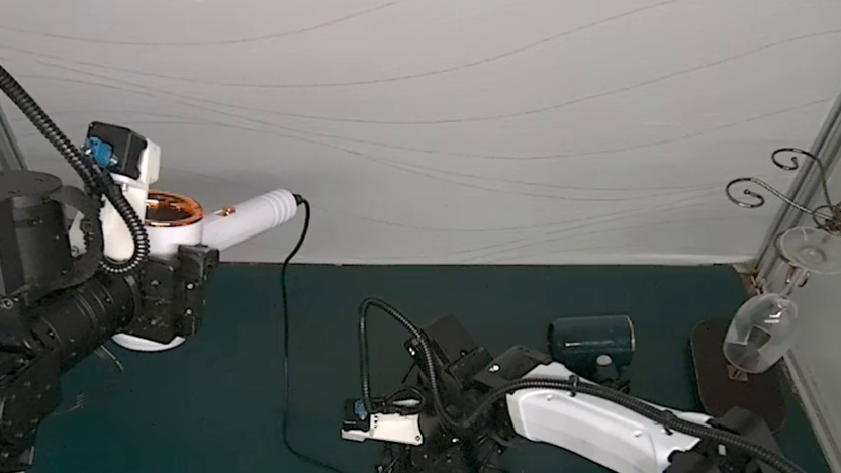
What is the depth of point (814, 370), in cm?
116.2
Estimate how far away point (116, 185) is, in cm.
47.9
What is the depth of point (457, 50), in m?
0.98
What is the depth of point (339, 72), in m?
0.99
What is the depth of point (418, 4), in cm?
93.2
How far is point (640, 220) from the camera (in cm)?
121.9
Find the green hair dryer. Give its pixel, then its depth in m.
(616, 334), 1.065 m
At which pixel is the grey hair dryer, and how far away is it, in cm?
(489, 443), 97.7 cm
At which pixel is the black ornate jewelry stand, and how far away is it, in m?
(833, 239), 0.852 m
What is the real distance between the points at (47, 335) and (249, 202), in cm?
29.9
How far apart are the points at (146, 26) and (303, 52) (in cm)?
20.1
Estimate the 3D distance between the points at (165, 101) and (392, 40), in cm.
33.2
